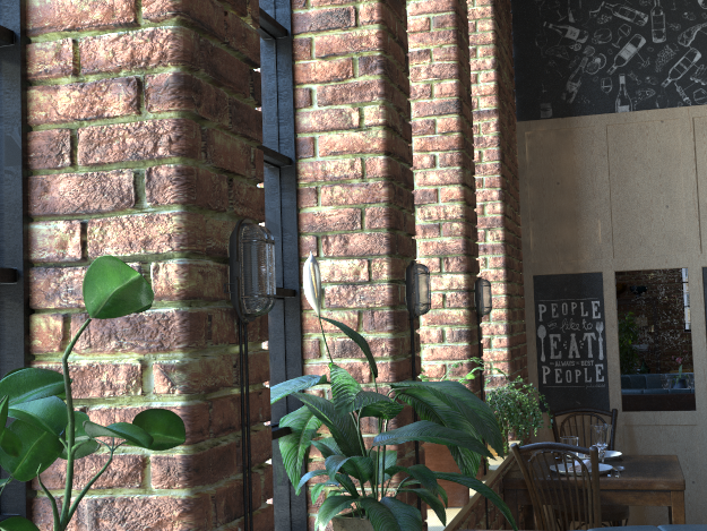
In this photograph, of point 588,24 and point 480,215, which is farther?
point 588,24

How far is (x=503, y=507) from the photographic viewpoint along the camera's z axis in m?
2.20

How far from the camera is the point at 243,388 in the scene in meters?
1.50

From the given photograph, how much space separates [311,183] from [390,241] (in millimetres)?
265

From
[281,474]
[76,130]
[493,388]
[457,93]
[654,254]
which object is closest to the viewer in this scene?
[76,130]

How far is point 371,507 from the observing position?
2.07 metres

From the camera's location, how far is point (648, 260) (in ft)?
17.9

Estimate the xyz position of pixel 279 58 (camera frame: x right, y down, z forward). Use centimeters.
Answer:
(-19, -55, 262)

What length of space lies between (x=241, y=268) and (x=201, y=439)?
0.85 ft

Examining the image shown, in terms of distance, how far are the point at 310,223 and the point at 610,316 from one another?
3305mm

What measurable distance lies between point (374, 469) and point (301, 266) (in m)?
0.58

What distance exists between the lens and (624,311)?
18.0 feet

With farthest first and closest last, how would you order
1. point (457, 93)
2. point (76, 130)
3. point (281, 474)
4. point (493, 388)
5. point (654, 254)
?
point (654, 254), point (493, 388), point (457, 93), point (281, 474), point (76, 130)

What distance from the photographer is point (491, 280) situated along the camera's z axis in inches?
192

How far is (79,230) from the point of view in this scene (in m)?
1.40

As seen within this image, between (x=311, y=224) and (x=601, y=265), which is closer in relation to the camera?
(x=311, y=224)

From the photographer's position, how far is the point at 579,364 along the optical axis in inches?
218

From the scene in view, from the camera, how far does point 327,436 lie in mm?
2562

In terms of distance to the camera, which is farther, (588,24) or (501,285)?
(588,24)

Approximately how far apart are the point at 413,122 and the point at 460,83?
0.24 metres

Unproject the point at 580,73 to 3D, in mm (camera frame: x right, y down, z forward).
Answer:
(1280, -1085, 5622)

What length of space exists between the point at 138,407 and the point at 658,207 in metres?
4.57

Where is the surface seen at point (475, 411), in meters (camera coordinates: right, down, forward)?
(0.25, 0.30, 2.05)
